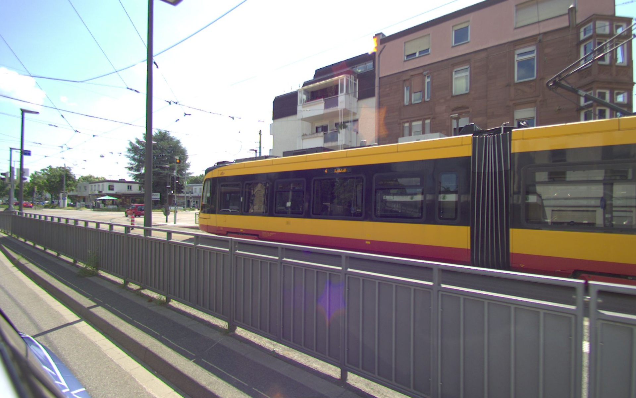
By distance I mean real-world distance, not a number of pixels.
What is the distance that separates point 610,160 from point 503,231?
89.0 inches

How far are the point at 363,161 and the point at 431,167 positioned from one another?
6.72 ft

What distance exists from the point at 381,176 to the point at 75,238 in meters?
7.42

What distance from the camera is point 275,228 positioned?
11.8 meters

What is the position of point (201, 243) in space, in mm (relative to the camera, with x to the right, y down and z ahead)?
(-4445, 1768, 13131)

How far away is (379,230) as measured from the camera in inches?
359

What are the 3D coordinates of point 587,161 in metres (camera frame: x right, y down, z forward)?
(5.24, -0.67, 6.33)

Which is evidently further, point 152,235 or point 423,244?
point 152,235

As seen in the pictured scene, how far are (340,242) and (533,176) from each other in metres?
5.18

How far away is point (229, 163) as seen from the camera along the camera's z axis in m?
15.0

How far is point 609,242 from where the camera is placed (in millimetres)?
6046

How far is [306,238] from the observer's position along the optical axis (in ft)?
35.6

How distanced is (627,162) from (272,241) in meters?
9.60

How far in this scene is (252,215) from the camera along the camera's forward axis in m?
12.8

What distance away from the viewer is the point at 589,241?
6225mm

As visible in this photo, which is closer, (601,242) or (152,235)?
(601,242)

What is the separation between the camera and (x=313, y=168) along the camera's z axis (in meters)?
10.8

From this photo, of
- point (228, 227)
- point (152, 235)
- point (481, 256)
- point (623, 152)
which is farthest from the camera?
point (152, 235)

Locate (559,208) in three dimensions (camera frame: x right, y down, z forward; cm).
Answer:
(619, 26, 829)

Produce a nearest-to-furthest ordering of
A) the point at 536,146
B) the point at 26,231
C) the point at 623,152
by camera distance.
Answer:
the point at 623,152, the point at 536,146, the point at 26,231

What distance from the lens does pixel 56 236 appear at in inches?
314

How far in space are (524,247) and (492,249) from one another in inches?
25.8
